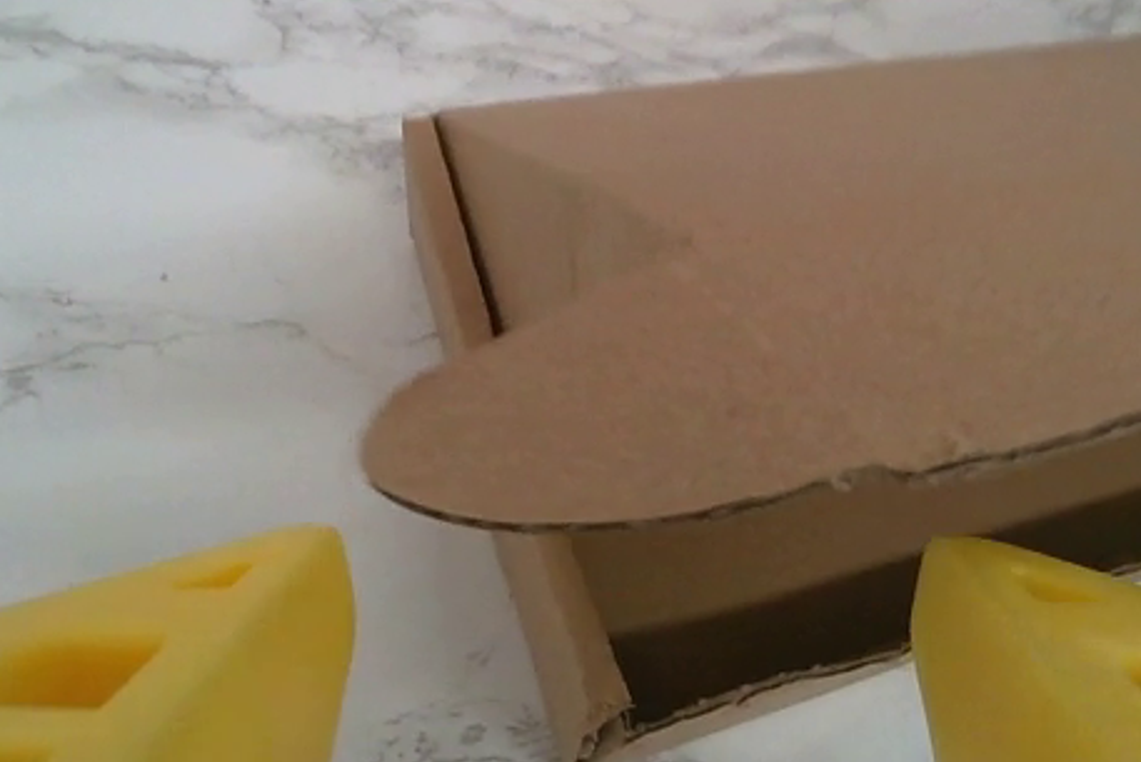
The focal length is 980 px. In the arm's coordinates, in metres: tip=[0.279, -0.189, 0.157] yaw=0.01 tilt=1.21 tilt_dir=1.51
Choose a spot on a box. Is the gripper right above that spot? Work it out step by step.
Box: pixel (1127, 376)
Spot straight below the gripper: (638, 582)
Gap right in the picture ≈ 0.040 m
Gap up in the picture ≈ 0.013 m
Picture right, in the arm's axes = (cos(yaw), sin(yaw)) = (cos(0.01), sin(0.01)) = (1.000, 0.010)
Picture up, in the arm's axes = (-sin(yaw), cos(yaw)) = (-0.010, 1.000)
Move = gap right × picture right + gap up × picture up = 0.040 × (1.000, 0.010) + 0.013 × (-0.010, 1.000) = (0.040, 0.013) m
Target = tip + move = (0.279, -0.189) + (0.040, 0.013) = (0.319, -0.176) m
Distance to move = √(0.040² + 0.013²) = 0.042 m
Lined up (within 0.02 m)? 0.042 ≥ 0.02, so no
